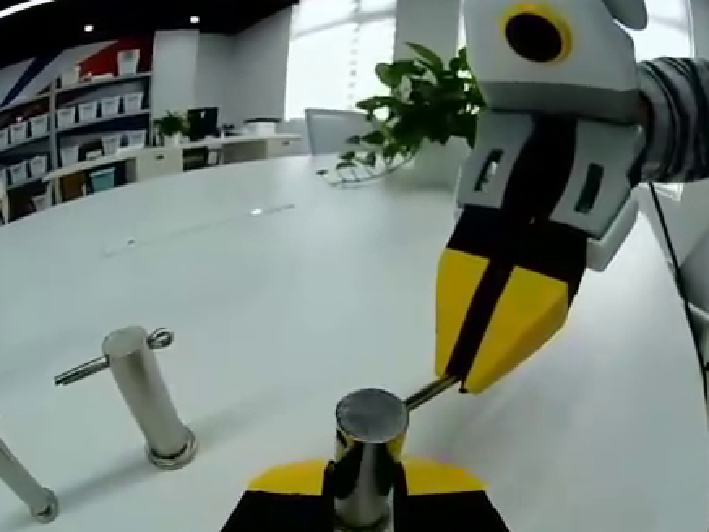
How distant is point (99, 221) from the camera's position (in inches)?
18.99

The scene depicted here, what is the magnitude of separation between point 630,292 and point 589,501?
348 mm

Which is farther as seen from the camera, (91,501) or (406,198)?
(406,198)

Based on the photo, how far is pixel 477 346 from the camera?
0.380ft

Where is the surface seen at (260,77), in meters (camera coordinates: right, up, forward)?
(-1.336, 2.776, 4.332)

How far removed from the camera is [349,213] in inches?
20.03

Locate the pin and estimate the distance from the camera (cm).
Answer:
(369, 417), 8.6 cm

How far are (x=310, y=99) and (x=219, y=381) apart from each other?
4.139 m

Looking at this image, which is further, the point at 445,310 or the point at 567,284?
the point at 445,310

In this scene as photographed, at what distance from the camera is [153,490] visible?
0.351 feet

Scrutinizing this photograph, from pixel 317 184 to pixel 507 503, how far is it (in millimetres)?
684

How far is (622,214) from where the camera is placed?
9.6 cm

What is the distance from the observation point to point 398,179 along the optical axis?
0.843 metres

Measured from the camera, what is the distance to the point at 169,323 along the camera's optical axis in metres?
0.225

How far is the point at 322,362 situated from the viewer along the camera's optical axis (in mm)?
199

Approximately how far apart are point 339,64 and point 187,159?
1977mm

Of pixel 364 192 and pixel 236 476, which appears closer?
pixel 236 476

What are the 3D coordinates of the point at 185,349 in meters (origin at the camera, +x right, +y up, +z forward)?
(-0.110, -0.052, 0.200)
